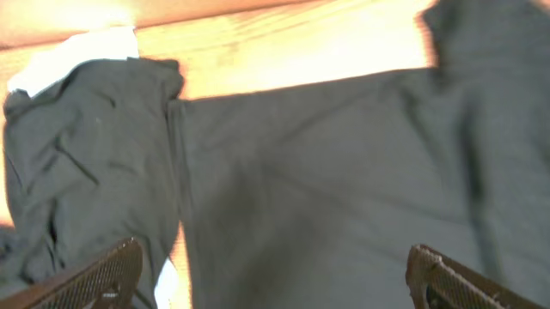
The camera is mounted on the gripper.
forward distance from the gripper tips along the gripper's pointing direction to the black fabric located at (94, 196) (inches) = 9.5
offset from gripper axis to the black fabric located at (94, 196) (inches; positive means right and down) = -9.6, 5.6
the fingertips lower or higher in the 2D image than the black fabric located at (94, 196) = lower
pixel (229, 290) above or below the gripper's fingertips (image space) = below
